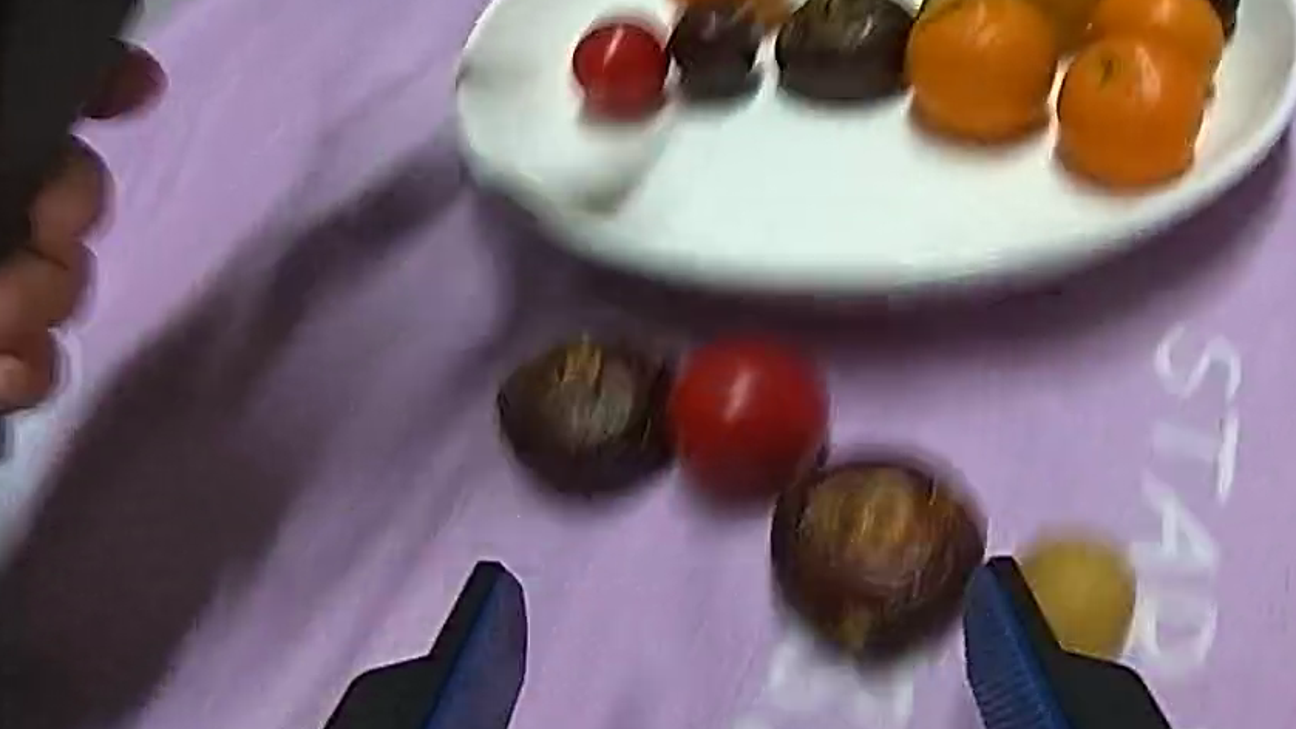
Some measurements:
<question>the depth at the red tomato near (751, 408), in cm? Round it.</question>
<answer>Close to 18cm.</answer>
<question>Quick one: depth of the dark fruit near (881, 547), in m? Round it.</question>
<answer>That's 0.16m.</answer>
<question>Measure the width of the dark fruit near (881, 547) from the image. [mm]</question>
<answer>I'd estimate 37mm.</answer>
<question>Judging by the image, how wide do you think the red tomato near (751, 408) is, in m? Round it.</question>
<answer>Probably around 0.03m.</answer>
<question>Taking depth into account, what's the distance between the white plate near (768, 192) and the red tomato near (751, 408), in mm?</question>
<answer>It comes to 85mm.</answer>
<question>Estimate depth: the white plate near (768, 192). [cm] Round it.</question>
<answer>Its depth is about 25cm.</answer>
